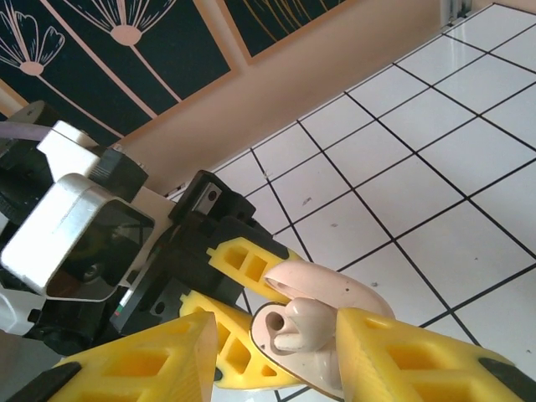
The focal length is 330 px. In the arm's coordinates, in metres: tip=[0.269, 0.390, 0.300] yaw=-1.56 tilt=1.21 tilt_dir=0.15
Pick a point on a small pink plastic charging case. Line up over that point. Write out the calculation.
Small pink plastic charging case: pixel (302, 324)
Spot straight below the gripper: (311, 361)
Error right in the picture ≈ 0.001 m
Error up in the picture ≈ 0.009 m
Picture right, in the arm's axes = (cos(yaw), sin(yaw)) = (cos(-1.56), sin(-1.56)) = (0.011, -1.000)
Picture up, in the arm's axes = (-sin(yaw), cos(yaw)) = (1.000, 0.011)
Move = error right * picture right + error up * picture up = 0.001 * (0.011, -1.000) + 0.009 * (1.000, 0.011) = (0.009, -0.001) m
New position = tip + move = (0.269, 0.390) + (0.009, -0.001) = (0.278, 0.389) m
Distance to move = sqrt(0.009^2 + (-0.001)^2) = 0.009 m
Already lined up (within 0.02 m)? 0.009 < 0.02, so yes
